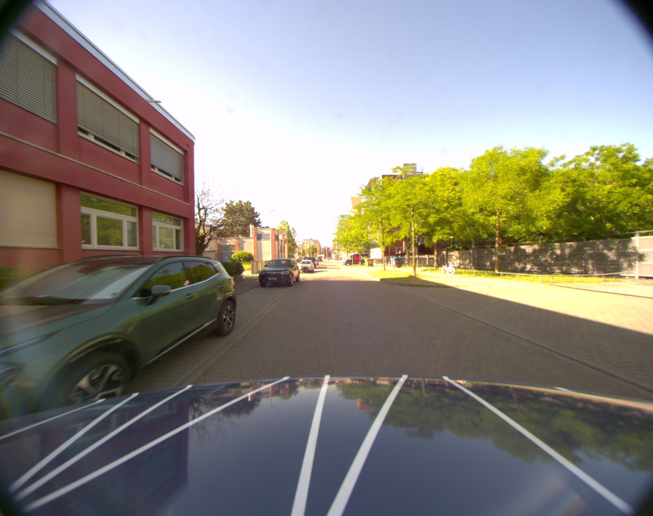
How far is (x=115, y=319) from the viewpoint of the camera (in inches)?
95.4

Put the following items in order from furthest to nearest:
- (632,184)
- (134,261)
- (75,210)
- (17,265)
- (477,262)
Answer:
(477,262)
(632,184)
(134,261)
(75,210)
(17,265)

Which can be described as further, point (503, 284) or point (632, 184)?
point (632, 184)

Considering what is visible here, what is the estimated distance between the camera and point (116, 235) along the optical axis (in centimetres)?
1011

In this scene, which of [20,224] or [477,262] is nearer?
[20,224]

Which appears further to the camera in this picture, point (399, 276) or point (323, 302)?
point (399, 276)

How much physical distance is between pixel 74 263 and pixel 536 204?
1993 centimetres

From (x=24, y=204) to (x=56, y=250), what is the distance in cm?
138

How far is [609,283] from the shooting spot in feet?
35.2

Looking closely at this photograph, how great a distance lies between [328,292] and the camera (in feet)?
36.4

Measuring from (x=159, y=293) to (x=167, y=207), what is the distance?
32.1 ft

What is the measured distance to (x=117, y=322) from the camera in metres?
2.41

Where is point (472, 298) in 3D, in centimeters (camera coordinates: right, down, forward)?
(541, 143, 857)

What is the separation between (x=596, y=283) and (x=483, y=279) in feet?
14.7

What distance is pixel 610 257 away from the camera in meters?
13.2

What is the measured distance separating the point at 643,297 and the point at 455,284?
5740 mm

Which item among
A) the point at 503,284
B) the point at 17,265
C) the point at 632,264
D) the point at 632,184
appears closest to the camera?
the point at 17,265

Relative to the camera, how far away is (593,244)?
14084 mm

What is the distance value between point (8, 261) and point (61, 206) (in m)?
1.95

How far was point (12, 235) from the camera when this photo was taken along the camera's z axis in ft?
19.5

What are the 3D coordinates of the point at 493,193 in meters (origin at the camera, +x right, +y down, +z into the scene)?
(9.83, -3.97, 13.56)

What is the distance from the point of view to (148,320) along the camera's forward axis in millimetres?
2759

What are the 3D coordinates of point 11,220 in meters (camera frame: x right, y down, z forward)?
(-8.18, -1.04, 5.93)
